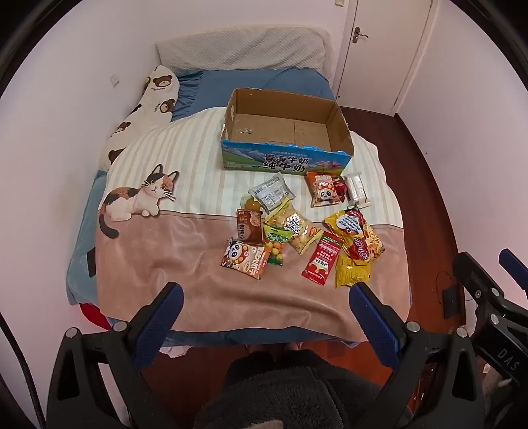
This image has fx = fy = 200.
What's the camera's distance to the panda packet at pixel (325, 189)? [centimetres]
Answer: 49
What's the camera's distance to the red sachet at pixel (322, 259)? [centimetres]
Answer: 45
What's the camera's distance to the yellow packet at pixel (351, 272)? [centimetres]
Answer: 42
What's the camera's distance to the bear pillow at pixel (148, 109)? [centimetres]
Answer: 104
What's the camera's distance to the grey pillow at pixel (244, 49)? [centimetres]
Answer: 120
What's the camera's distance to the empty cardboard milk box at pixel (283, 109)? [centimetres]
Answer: 56
